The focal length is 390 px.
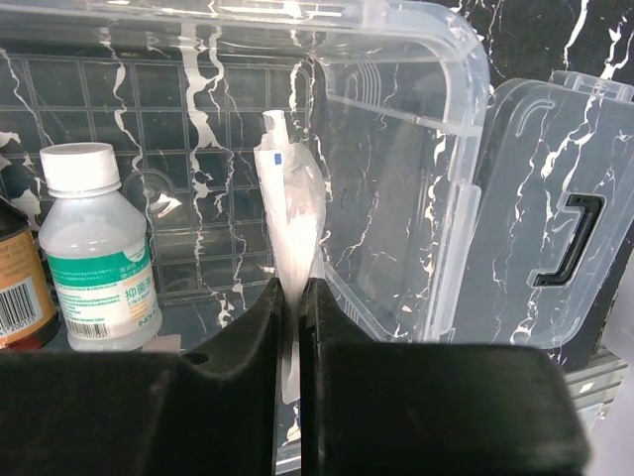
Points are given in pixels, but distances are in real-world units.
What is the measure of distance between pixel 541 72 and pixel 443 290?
20.6cm

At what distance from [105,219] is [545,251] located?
1.103 feet

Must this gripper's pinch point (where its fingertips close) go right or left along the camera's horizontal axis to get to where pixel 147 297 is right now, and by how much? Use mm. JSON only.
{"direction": "left", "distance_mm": 78}

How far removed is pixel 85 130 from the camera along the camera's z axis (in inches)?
7.47

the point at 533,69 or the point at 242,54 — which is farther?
the point at 533,69

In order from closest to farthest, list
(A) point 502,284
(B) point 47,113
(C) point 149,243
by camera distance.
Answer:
(B) point 47,113 < (C) point 149,243 < (A) point 502,284

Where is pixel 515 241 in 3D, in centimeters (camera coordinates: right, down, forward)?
(16.3, 0.0, 31.9)

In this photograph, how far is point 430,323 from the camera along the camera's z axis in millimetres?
153

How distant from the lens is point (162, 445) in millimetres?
32

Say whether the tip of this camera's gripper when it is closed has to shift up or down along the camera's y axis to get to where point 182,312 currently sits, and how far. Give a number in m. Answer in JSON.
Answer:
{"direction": "down", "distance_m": 0.028}

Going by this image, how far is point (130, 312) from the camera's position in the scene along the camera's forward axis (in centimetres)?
18.9

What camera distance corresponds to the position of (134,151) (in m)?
0.200

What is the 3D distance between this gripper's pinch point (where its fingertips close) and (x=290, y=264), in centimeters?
1.9

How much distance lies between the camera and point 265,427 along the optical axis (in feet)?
0.247

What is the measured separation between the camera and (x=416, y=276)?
156 mm

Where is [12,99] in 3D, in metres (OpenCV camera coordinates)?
(-0.139, -0.065, 0.176)

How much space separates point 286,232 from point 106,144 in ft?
0.356

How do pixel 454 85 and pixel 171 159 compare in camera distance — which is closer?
pixel 454 85

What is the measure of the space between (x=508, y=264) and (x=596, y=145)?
0.115 m

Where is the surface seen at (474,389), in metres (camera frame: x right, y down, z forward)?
(0.013, 0.012, 0.032)

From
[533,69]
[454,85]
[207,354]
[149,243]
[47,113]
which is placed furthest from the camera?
[533,69]

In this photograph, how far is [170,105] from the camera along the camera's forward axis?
7.78 inches

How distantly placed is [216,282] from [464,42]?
19.2cm

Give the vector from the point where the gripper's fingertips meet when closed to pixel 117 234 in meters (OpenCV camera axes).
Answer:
(-0.082, -0.020, 0.025)

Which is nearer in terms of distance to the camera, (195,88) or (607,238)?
(195,88)

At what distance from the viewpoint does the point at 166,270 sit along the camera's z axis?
0.232 meters

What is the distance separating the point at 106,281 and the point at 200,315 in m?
0.084
